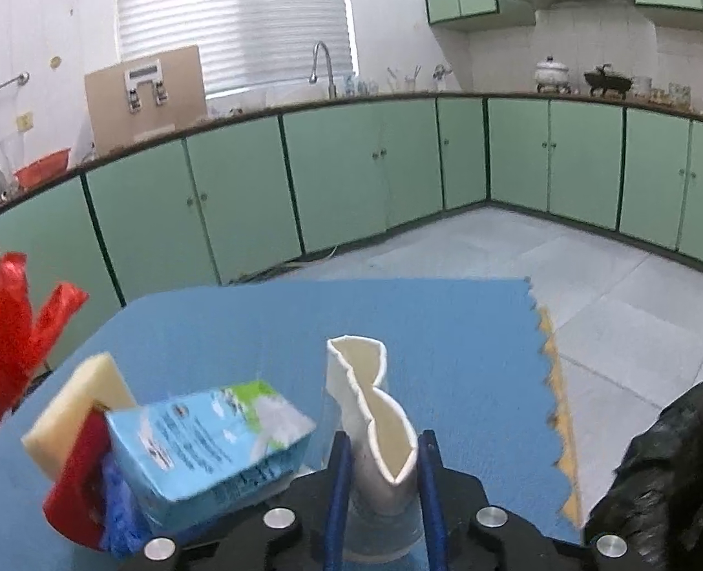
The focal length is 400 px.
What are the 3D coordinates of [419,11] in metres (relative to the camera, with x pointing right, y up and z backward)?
(0.437, 2.041, -2.389)

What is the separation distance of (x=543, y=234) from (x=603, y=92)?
0.979 meters

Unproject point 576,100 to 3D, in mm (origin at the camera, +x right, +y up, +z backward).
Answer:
(1165, 1049, -1726)

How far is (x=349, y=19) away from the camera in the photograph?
2166mm

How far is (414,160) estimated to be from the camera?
6.883ft

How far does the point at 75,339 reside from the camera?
4.549 feet

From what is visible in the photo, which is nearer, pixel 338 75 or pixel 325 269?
pixel 325 269

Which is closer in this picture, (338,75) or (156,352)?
(156,352)

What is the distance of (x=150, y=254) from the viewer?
4.961 ft

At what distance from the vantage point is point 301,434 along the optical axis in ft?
0.695

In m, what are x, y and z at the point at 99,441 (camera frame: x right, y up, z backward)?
(-0.136, -0.076, -0.168)

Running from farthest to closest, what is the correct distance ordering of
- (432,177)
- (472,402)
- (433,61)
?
(433,61) → (432,177) → (472,402)

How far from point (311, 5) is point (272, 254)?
1.611 metres

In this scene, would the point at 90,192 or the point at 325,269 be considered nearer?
the point at 90,192

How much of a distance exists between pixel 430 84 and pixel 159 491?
2966mm

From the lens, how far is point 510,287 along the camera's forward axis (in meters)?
0.400

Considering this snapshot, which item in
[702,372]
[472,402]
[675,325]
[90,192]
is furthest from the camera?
[90,192]

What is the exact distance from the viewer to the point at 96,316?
1.426 metres

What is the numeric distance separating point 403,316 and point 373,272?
1.388 metres

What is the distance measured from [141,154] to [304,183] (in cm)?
75.4

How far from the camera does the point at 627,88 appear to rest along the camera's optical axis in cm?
159.7

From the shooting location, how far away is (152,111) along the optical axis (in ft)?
4.945

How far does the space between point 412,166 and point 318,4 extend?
4.115 feet
